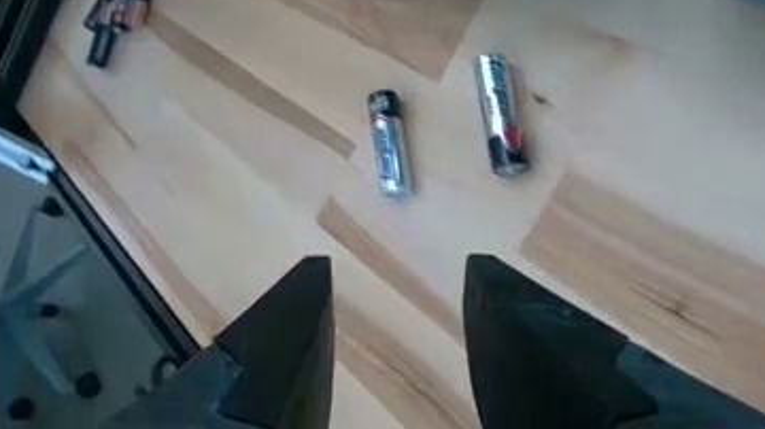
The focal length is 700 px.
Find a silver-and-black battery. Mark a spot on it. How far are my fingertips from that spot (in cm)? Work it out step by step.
Where the fingertips would meet: pixel (389, 290), depth ≈ 10.9 cm
Silver-and-black battery: pixel (383, 103), depth ≈ 31.5 cm
Forward = object depth - fingertip depth = 31.5 - 10.9 = 20.6 cm
Right of the fingertips ≈ 1.7 cm
Down from the fingertips ≈ -5.0 cm
Distance = √(forward² + right² + down²) = √(20.6² + 1.7² + (-5.0)²) = 21.3 cm
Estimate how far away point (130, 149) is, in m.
0.47
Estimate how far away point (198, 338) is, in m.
0.39
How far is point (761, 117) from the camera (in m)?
0.22
